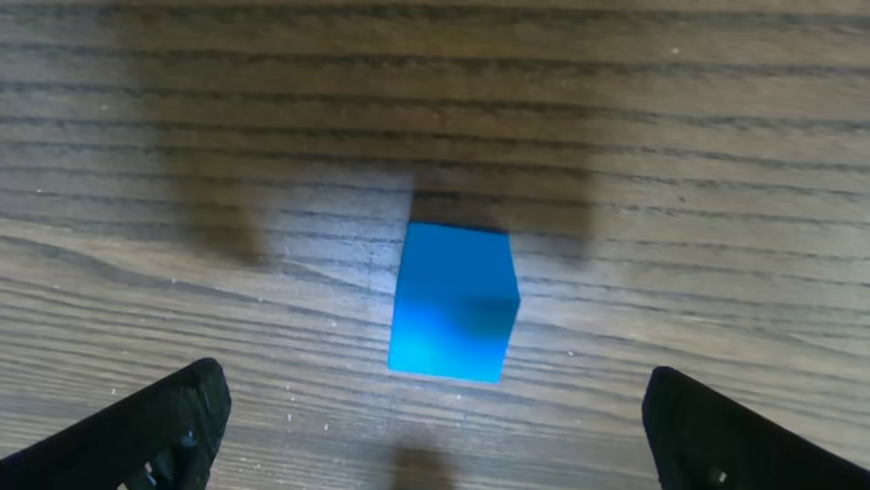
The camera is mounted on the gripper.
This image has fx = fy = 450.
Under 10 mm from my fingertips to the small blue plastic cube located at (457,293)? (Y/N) N
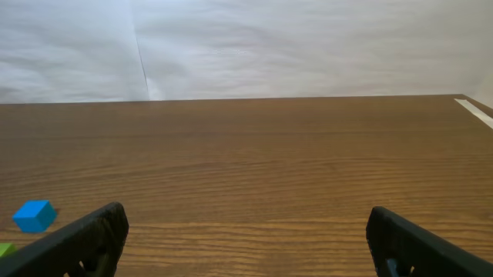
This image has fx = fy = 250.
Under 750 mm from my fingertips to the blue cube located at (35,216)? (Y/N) Y
